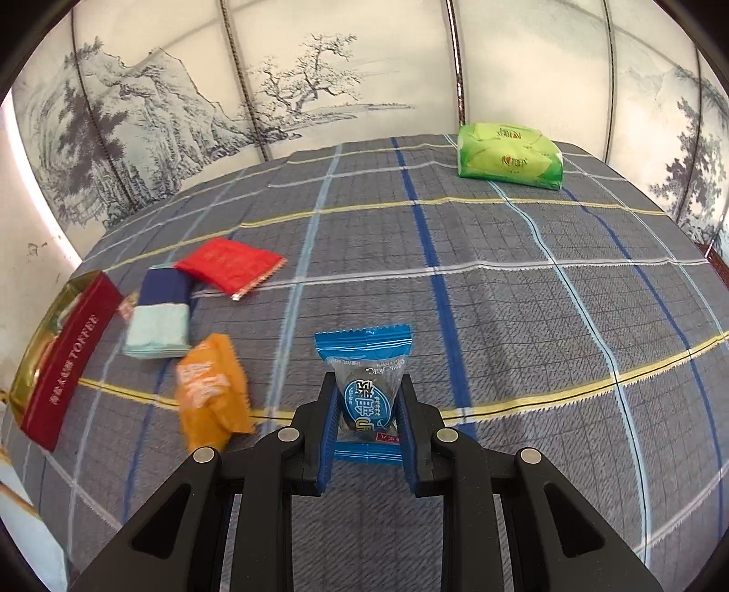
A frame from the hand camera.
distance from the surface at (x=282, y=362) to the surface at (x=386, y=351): 8.1 cm
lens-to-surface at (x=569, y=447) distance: 10.1 cm
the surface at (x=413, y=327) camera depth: 16.9 cm
